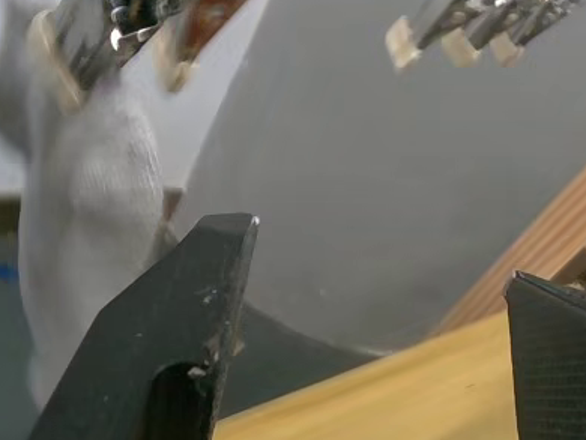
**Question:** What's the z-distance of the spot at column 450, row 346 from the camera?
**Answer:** 39.2 centimetres

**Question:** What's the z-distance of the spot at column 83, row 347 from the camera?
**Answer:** 6.5 centimetres

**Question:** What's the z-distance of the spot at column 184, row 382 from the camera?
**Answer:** 6.3 centimetres

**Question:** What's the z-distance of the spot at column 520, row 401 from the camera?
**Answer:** 8.7 centimetres

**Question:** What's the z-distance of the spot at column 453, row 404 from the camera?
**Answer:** 35.0 centimetres

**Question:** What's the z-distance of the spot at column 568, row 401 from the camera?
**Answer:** 7.3 centimetres

